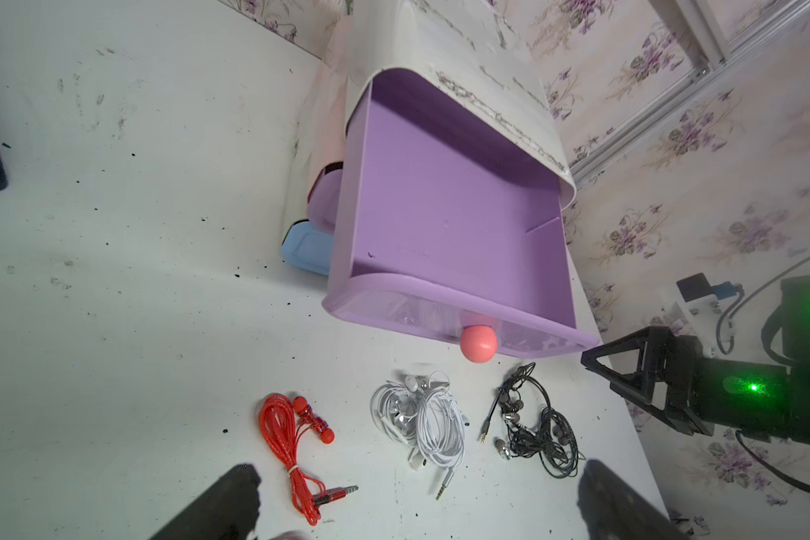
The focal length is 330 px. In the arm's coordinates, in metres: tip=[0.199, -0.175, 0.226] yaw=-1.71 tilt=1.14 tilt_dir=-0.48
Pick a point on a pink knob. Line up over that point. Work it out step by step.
Pink knob: pixel (479, 338)
Where the gripper would land: (242, 498)
Error right in the picture ≈ 0.078 m
Error up in the picture ≈ 0.078 m
Picture right, in the arm's axes = (cos(yaw), sin(yaw)) = (cos(-1.71), sin(-1.71)) = (-0.139, -0.990)
Picture up, in the arm's axes = (-sin(yaw), cos(yaw)) = (0.990, -0.139)
Move = error right × picture right + error up × picture up = 0.078 × (-0.139, -0.990) + 0.078 × (0.990, -0.139) = (0.066, -0.088) m
Goal = tip + move = (0.199, -0.175) + (0.066, -0.088) = (0.265, -0.263) m
Length of the move = √(0.066² + (-0.088)²) = 0.110 m
Already lined up (within 0.02 m)? 0.110 ≥ 0.02, so no
